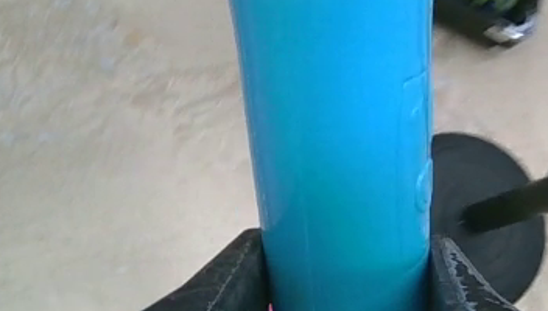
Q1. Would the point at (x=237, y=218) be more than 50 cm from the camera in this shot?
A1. No

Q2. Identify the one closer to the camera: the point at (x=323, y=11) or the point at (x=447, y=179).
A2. The point at (x=323, y=11)

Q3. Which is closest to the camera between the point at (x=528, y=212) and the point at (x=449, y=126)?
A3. The point at (x=528, y=212)

